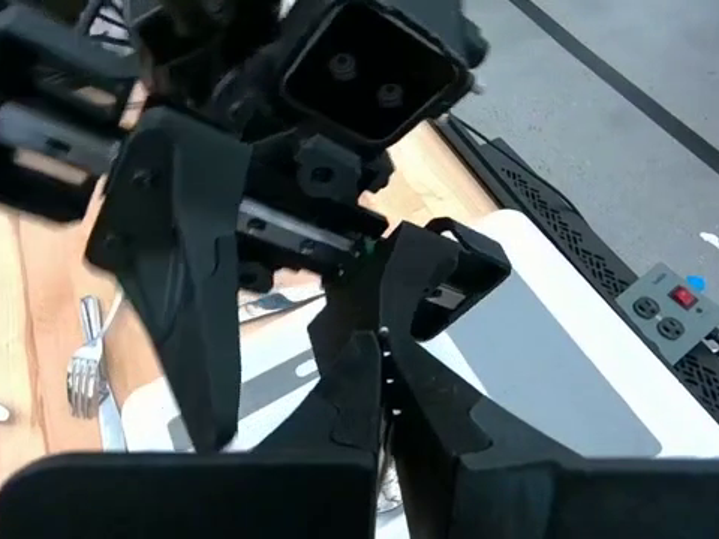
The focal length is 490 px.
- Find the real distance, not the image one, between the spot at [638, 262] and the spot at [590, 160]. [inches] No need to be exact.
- about 16 in
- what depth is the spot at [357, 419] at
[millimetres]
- about 67 mm
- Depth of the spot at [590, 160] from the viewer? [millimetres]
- about 1642 mm
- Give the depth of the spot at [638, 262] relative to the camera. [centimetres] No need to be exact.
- about 143 cm
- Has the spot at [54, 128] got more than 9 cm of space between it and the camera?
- yes
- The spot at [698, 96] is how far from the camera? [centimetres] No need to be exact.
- about 176 cm
